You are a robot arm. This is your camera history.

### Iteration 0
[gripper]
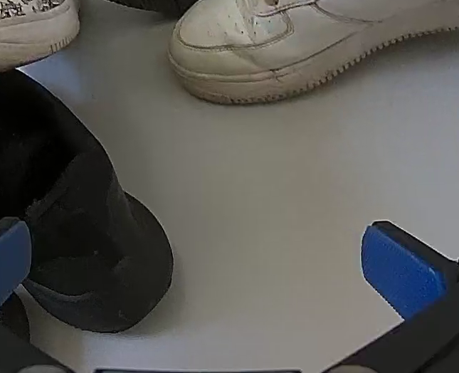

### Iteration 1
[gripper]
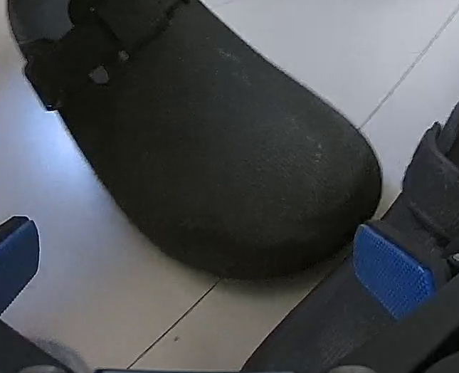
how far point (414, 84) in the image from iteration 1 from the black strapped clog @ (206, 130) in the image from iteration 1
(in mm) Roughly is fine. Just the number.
147

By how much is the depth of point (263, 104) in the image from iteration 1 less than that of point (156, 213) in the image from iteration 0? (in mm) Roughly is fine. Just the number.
116

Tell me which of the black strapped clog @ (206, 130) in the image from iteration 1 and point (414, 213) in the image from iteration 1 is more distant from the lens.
black strapped clog @ (206, 130) in the image from iteration 1

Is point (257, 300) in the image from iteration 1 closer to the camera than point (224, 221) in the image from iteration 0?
Yes.

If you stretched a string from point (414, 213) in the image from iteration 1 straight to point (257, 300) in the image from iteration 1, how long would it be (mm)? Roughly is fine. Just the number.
110

